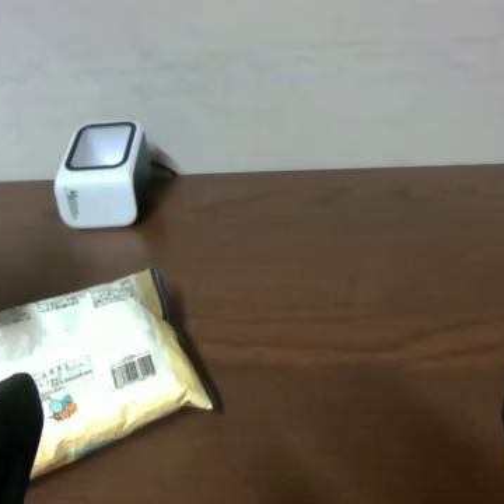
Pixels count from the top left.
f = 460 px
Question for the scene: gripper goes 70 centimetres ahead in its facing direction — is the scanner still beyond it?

No

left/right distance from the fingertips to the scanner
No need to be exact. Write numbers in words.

Seventeen centimetres to the left

